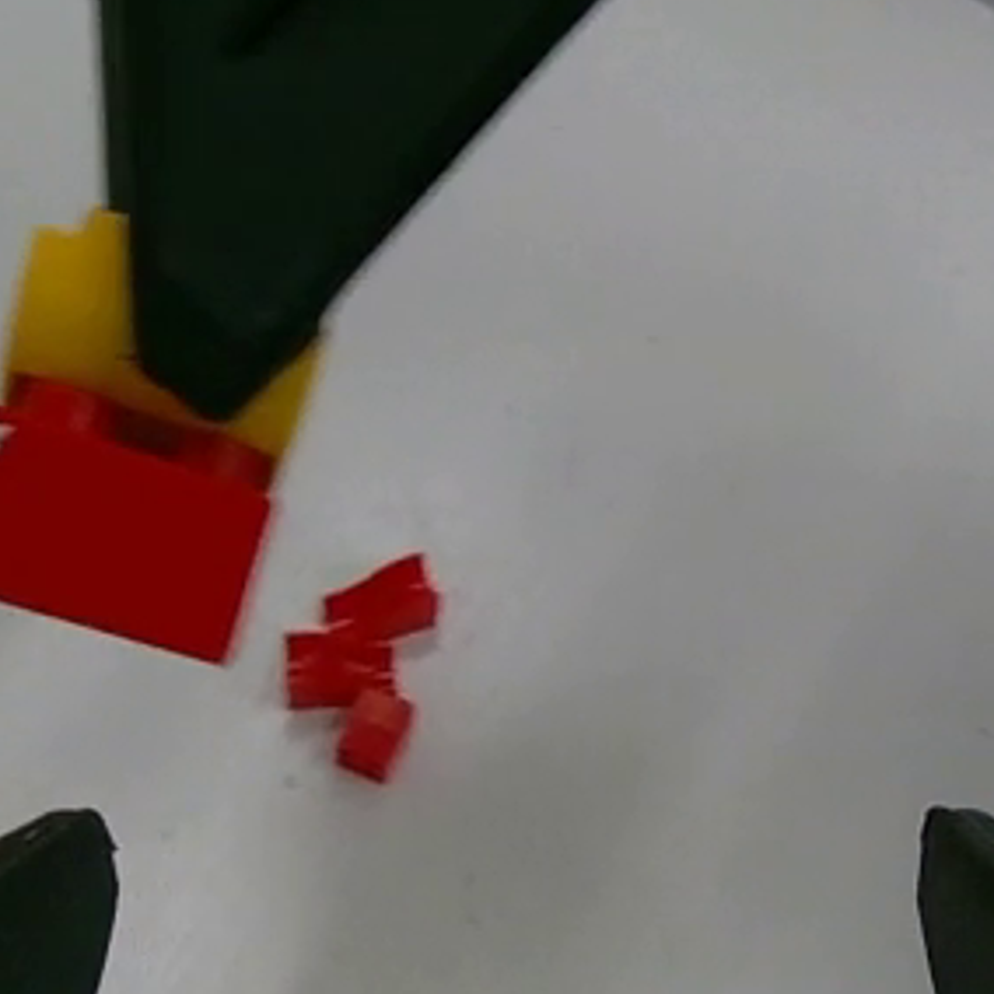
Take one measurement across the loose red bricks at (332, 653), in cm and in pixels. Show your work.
Physical size ≈ 3.2 cm
Edges: (284, 642), (396, 669)
Size in the image = √((396 − 284)² + (669 − 642)²) = 115 px
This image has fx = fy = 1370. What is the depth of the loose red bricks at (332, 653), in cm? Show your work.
Depth = focal length × physical size / size in the image = 1370 × 3.2 / 115 = 38.1 cm
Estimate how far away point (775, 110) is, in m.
0.520
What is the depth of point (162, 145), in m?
0.133
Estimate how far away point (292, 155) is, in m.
0.136
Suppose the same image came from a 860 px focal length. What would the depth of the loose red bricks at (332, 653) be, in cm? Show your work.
Depth = focal length × physical size / size in the image = 860 × 3.2 / 115 = 23.9 cm
